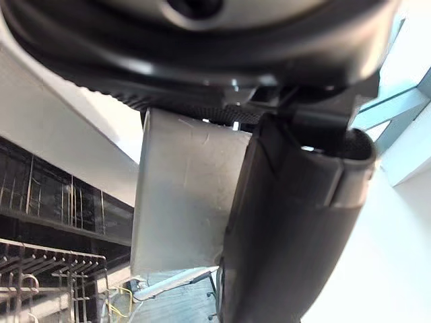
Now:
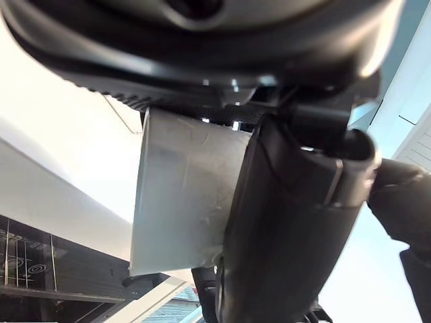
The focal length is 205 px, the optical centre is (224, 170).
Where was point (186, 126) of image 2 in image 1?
moved
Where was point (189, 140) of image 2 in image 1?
moved
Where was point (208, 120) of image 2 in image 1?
moved
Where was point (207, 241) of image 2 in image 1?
moved
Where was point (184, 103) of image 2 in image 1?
on the gripper
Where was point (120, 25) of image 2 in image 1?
on the gripper
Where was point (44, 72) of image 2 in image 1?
hidden
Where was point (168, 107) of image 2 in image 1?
on the gripper
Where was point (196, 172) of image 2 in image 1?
moved
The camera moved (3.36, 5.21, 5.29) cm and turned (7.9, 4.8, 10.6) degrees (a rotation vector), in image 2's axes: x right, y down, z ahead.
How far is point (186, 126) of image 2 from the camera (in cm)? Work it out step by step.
Same point in image 1: it moved, so can't triangulate
Depth by eye ≈ 7.9 cm
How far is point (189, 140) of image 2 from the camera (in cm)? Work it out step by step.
Same point in image 1: it moved, so can't triangulate
Depth by eye ≈ 8.1 cm
